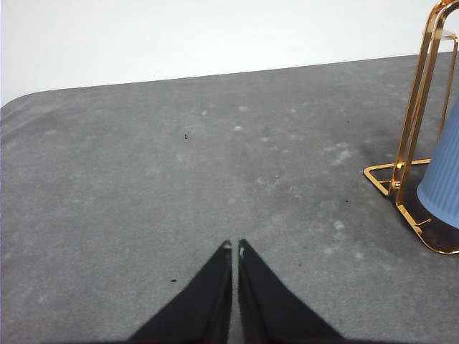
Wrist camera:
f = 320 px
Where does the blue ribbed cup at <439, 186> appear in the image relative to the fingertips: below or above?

above

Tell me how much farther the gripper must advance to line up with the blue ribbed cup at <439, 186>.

about 11.6 cm

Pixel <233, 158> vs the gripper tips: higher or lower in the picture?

higher

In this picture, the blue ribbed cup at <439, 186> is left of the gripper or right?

right

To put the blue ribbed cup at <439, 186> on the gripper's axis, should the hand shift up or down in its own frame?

down

